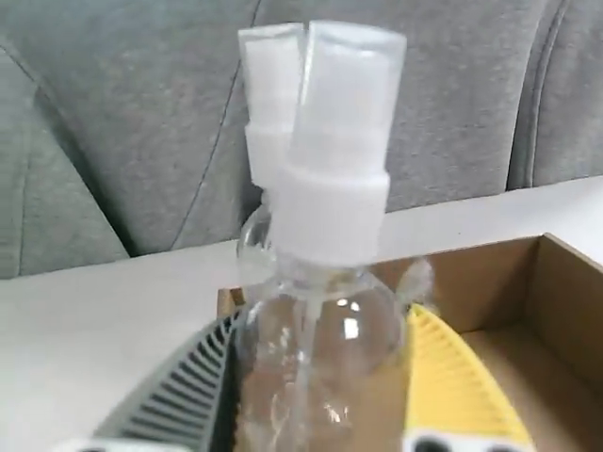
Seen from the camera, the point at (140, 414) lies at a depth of 0.079 meters.
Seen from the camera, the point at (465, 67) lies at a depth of 0.314 meters.
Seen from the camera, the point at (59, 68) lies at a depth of 0.285 meters.
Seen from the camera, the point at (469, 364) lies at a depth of 0.092 meters.
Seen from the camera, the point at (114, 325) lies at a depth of 0.253 meters.
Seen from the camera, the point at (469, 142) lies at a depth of 0.341 meters.
